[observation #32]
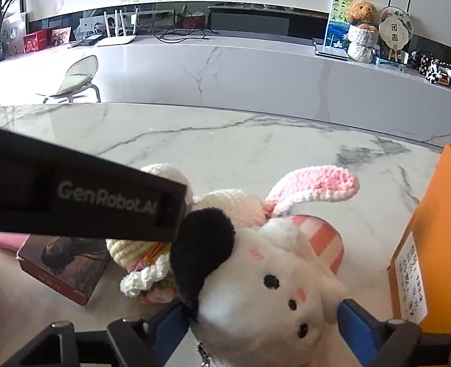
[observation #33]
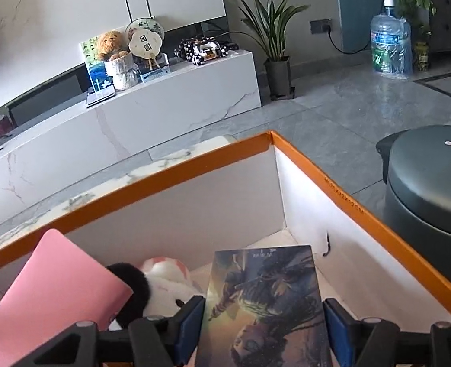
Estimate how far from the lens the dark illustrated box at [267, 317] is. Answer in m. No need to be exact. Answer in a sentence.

The depth is 0.1 meters.

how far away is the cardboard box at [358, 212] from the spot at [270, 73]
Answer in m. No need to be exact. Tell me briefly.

~1.6 meters

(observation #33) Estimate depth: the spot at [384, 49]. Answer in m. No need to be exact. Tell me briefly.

Around 1.7 meters.

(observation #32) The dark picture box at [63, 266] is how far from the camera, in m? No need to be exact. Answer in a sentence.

The dark picture box at [63, 266] sits about 0.2 meters away.

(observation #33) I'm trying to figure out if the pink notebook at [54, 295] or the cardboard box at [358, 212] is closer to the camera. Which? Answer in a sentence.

The pink notebook is closer.

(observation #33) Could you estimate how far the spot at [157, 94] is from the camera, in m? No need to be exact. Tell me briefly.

Roughly 1.4 meters from the viewpoint.

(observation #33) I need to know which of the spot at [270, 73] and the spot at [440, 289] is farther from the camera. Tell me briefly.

Farther: the spot at [270, 73]

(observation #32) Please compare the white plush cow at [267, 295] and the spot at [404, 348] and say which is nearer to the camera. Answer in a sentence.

It looks like the spot at [404, 348] is nearer.

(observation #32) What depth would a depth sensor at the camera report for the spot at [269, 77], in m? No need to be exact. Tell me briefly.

Roughly 1.4 meters.

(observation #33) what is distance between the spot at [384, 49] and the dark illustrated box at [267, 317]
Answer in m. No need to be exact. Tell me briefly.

roughly 2.0 meters

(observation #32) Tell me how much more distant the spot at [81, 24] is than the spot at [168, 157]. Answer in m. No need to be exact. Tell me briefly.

1.2 meters.

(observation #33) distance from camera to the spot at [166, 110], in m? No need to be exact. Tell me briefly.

Roughly 1.5 meters from the viewpoint.

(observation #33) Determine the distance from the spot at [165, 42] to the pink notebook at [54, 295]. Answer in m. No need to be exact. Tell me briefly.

Around 1.6 meters, point to point.

